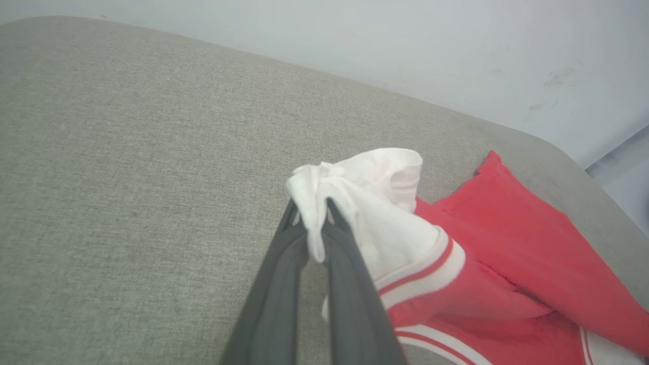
The camera is separated from the spot at pixel (351, 282) by 6 cm.
In this image, the depth of the spot at pixel (147, 68) is roughly 28 cm.
The segment joining the spot at pixel (378, 84) and the spot at pixel (572, 193) has a length of 45 cm.
Along the camera's viewing axis, the spot at pixel (572, 193) is 40 cm out.
